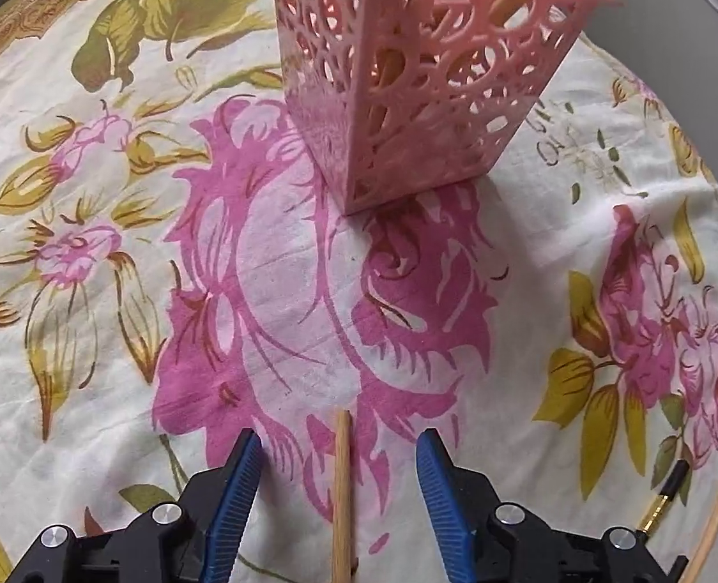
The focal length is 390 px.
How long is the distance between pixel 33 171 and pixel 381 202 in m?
0.173

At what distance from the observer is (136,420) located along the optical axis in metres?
0.117

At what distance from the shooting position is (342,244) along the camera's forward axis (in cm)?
14.4

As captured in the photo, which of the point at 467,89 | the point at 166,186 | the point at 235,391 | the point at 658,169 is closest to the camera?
the point at 467,89

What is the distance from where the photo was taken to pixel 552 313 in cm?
14.3

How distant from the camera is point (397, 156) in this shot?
4.78 inches

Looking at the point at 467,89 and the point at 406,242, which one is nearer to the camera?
the point at 467,89

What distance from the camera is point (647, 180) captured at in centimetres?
17.3

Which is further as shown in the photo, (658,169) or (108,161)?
(658,169)

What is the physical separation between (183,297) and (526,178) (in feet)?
0.497

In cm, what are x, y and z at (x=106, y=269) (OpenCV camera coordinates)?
(-9.9, -1.2, 13.3)

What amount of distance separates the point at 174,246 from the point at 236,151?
4.8 centimetres

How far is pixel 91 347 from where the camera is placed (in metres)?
0.123

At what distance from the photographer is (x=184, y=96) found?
161mm

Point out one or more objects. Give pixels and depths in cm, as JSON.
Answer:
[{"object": "flowered cloth", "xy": [74, 309], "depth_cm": 12.7}, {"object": "black chopstick", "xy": [662, 500], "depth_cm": 12.0}, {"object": "loose wooden chopstick", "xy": [342, 564], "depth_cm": 10.8}, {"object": "pink lattice holder", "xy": [419, 66], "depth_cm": 8.3}]

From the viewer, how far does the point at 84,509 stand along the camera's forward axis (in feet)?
0.338

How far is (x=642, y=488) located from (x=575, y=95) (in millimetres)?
211

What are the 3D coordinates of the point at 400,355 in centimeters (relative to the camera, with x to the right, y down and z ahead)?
(1.4, 2.2, 13.3)
